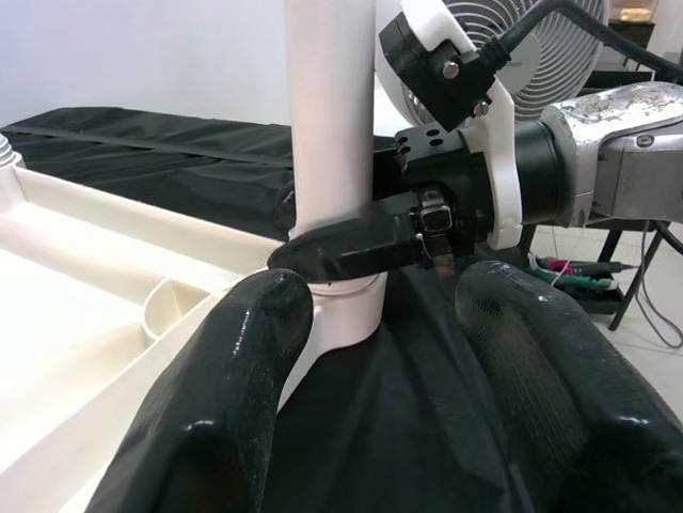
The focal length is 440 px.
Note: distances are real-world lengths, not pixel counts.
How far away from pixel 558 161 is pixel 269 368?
159mm

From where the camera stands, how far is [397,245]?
0.172 meters

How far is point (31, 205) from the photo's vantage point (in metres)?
0.298

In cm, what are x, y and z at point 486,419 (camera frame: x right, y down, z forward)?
(6.2, 7.3, 19.3)

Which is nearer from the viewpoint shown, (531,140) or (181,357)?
(181,357)

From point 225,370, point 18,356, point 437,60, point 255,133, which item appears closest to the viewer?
point 225,370

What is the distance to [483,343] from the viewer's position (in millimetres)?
90

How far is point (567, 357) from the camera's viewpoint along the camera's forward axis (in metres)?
0.062

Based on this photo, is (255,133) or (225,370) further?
(255,133)

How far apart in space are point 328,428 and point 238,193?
0.696 ft

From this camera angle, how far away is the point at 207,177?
0.361 metres

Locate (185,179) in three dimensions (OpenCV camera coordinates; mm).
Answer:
(-134, -63, 359)

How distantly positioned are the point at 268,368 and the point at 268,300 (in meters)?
0.014

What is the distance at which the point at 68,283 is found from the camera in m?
0.248

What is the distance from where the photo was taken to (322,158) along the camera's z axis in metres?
0.175

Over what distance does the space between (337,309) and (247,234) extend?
2.36 inches

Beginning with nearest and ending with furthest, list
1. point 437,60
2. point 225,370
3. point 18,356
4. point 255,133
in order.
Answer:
point 225,370 → point 437,60 → point 18,356 → point 255,133

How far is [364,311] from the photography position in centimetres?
21.3

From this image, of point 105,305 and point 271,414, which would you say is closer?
point 271,414

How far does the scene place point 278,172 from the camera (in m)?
0.375

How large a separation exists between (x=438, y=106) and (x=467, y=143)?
28mm

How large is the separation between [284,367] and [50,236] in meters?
0.251

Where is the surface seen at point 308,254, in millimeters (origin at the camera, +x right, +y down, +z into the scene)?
(-15, 0, 177)
